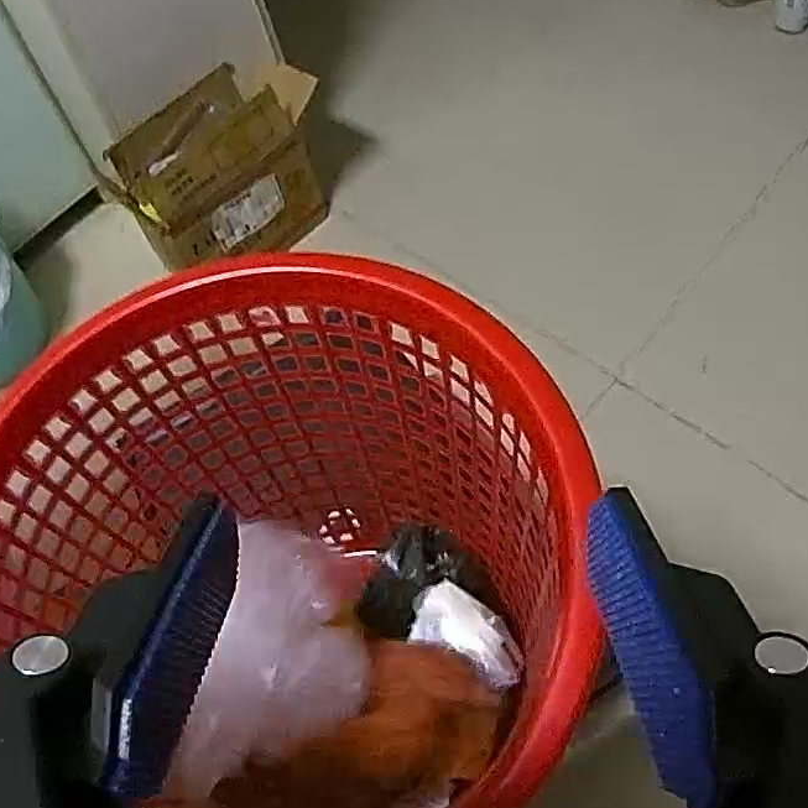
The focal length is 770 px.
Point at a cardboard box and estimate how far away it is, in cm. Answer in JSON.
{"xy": [217, 177], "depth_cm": 106.8}
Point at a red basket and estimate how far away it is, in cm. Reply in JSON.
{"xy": [347, 400], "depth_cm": 28.1}
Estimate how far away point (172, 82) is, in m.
1.110
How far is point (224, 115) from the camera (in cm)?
115.1
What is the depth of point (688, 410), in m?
0.917
